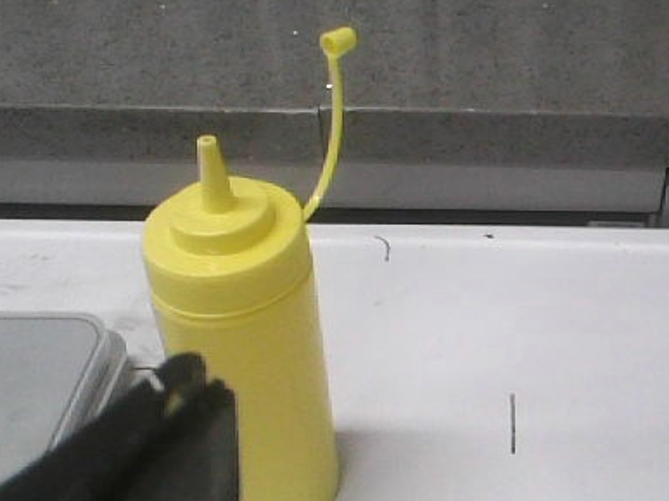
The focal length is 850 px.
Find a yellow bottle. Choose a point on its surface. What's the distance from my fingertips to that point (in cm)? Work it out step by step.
Where the fingertips would meet: at (476, 408), depth ≈ 11.7 cm
Yellow bottle: at (227, 246), depth ≈ 30.6 cm
Forward = object depth - fingertip depth = 30.6 - 11.7 = 18.9 cm
Right of the fingertips ≈ -8.4 cm
Down from the fingertips ≈ -0.7 cm
Straight-line distance = √(forward² + right² + down²) = √(18.9² + (-8.4)² + (-0.7)²) = 20.7 cm
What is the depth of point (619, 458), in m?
0.429
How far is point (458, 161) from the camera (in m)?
0.548
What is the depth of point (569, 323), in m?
0.506
